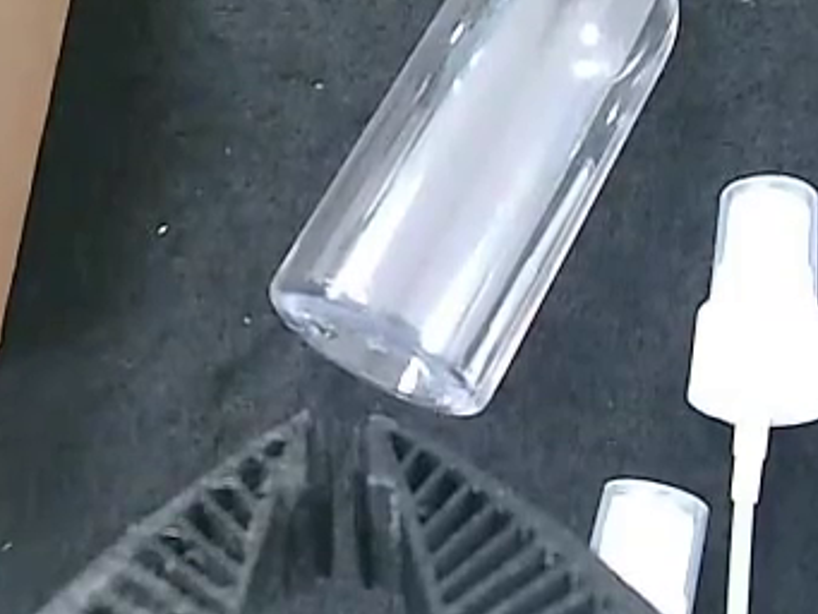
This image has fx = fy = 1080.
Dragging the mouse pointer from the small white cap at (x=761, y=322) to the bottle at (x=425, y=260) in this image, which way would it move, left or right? Left.
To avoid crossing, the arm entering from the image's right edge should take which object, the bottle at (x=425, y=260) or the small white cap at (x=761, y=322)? The small white cap.
